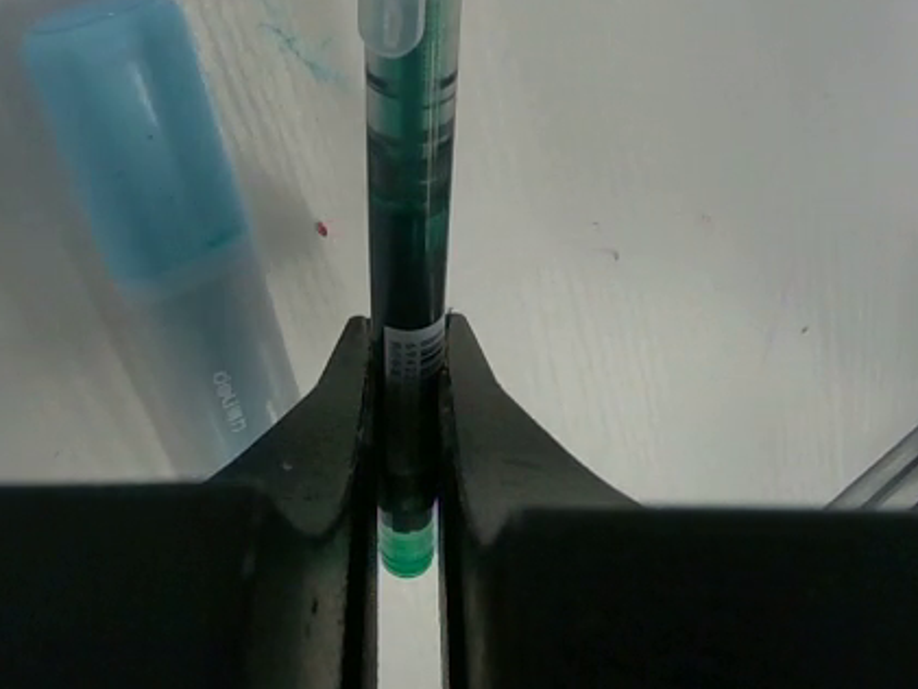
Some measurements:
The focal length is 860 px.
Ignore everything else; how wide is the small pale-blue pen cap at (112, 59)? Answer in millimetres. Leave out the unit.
22
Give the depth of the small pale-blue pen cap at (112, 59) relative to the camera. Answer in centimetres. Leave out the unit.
11.9
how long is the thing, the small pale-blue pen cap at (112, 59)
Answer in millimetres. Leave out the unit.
42
